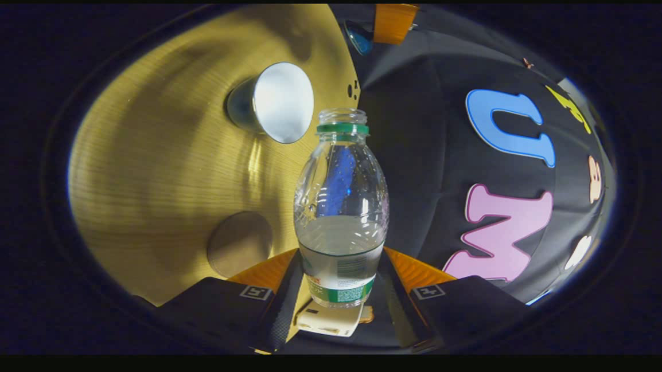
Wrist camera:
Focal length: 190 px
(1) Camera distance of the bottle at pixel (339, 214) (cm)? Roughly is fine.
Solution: 10 cm
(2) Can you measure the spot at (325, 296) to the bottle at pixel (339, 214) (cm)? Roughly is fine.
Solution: 8 cm
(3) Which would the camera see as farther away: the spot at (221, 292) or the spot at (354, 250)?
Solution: the spot at (354, 250)
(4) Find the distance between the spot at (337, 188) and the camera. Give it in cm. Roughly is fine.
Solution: 10 cm
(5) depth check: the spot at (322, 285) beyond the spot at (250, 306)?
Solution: yes
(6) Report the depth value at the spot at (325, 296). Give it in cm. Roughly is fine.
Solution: 12 cm
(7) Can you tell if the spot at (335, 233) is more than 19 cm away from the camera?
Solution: no
